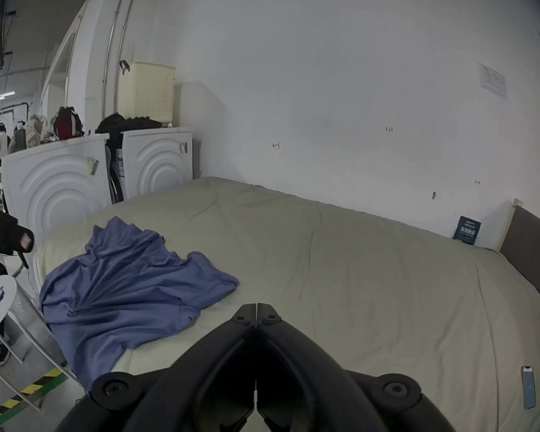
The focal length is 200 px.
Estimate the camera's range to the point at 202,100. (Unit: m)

1.326

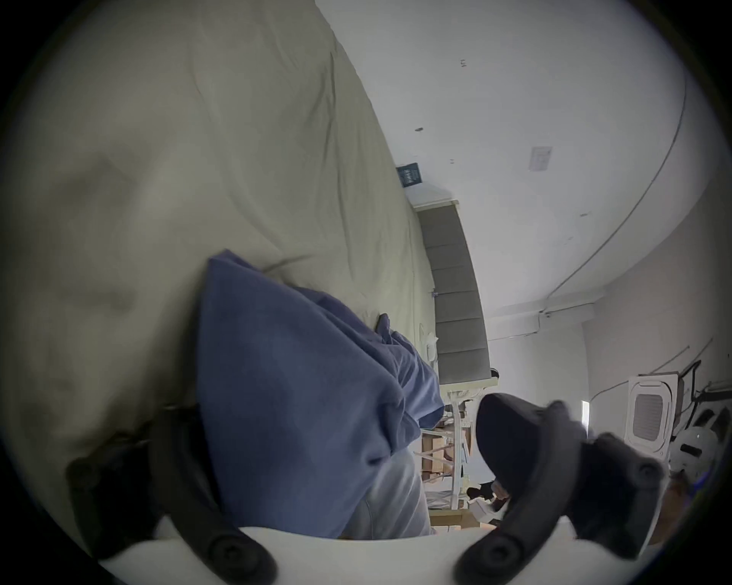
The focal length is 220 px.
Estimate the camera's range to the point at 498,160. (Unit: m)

1.004

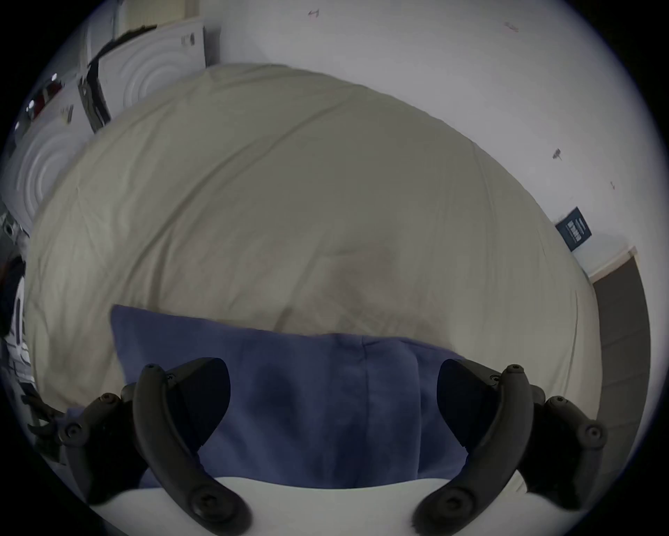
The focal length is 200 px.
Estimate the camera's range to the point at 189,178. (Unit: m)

0.156

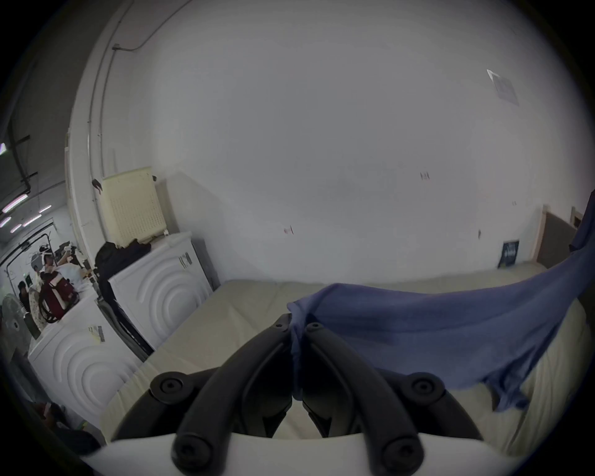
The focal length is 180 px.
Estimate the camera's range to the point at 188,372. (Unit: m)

0.408

